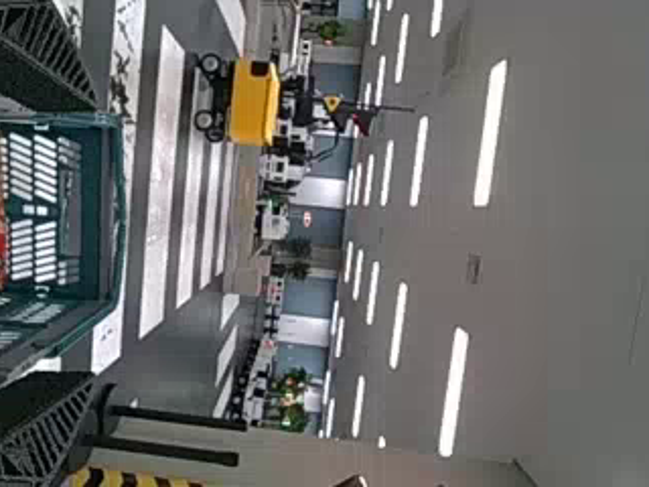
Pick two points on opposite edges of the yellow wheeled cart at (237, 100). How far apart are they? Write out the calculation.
Real size ≈ 75.1 cm
Endpoints: (236, 142), (239, 59)
Apparent size = √((239 − 236)² + (142 − 59)²) = 83 px
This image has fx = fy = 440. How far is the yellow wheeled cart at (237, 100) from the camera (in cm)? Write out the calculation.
Distance from the camera = focal length × real size / apparent size = 440 × 75.1 / 83 = 398.1 cm
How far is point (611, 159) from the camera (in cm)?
233.6
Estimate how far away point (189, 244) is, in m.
4.412
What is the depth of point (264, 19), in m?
6.824
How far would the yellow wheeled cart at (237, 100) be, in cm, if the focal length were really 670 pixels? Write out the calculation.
Distance from the camera = focal length × real size / apparent size = 670 × 75.1 / 83 = 606.2 cm
